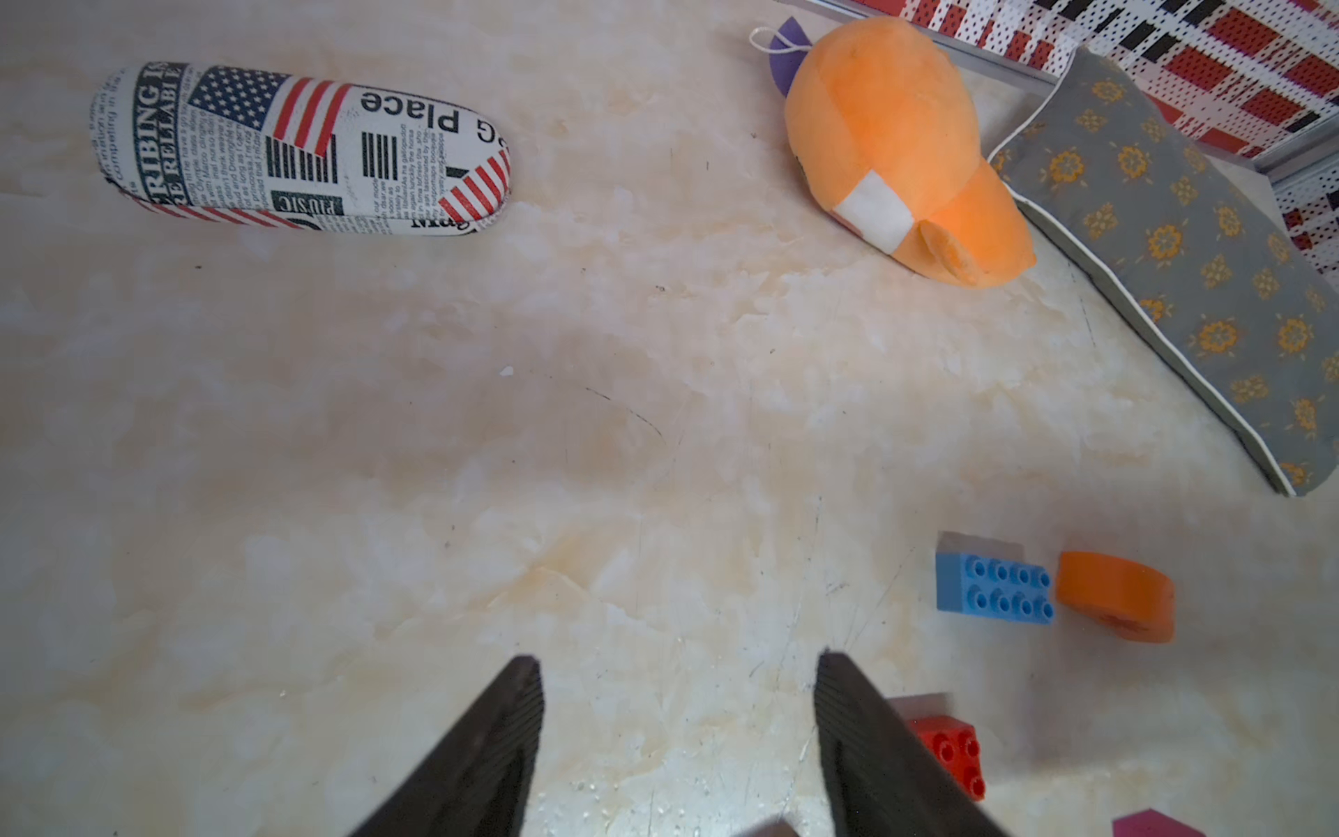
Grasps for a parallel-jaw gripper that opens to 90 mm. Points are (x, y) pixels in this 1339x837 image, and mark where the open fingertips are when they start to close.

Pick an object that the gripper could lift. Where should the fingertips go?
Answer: [[1072, 644], [1132, 553]]

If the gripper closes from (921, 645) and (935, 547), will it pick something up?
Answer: No

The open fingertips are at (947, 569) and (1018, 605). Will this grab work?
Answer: No

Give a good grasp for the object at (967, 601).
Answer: [[983, 541], [990, 638]]

